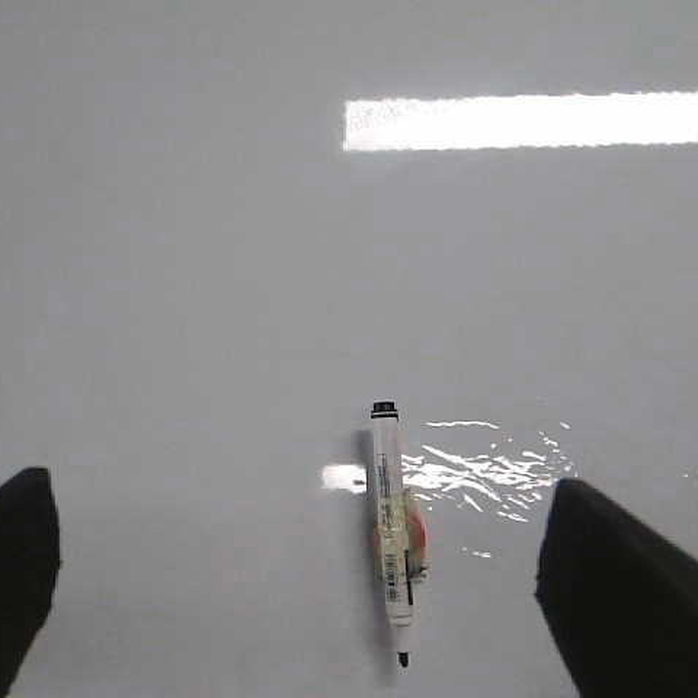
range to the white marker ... 39.4 centimeters
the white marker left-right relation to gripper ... Right
